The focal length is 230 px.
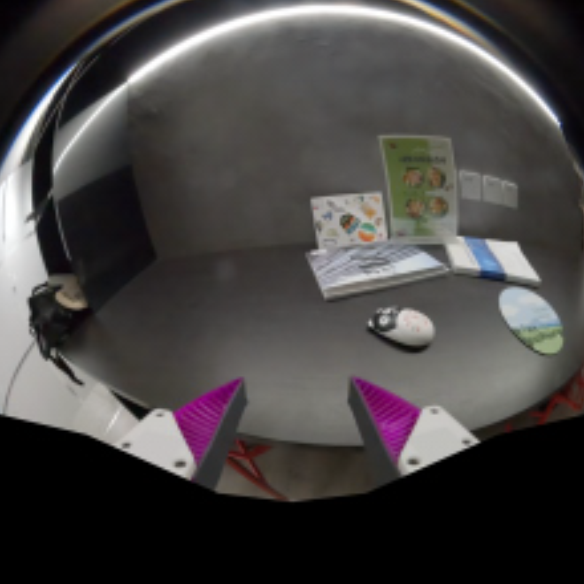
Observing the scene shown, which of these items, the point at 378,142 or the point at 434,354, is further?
the point at 378,142

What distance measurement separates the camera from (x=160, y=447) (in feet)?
0.21

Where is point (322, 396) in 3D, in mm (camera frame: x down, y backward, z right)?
(128, -263, 37)

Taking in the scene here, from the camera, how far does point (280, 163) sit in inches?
24.32

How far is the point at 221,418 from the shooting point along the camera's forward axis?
4.10 inches

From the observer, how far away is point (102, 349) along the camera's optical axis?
40.0 cm

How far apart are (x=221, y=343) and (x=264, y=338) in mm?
76

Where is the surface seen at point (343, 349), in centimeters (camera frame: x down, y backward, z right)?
(8.4, -32.8, 7.6)

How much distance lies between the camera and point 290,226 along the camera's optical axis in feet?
2.35

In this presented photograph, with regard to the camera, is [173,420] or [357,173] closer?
[173,420]

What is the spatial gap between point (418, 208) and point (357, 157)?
0.22m

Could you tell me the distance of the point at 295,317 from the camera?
0.41 metres

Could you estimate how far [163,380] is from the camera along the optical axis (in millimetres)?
313

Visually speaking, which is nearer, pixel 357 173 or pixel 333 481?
pixel 357 173

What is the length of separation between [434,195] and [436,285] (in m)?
0.27

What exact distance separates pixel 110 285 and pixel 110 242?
15.5 cm

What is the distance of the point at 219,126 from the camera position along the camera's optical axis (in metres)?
0.57

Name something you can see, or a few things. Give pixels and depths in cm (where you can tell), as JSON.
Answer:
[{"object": "round green coaster", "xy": [532, 319]}, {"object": "dark monitor", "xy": [102, 229], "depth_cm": 59.0}, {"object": "grey table", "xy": [248, 314], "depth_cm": 44.7}, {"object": "upright green leaflet", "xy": [415, 187], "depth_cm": 50.9}]
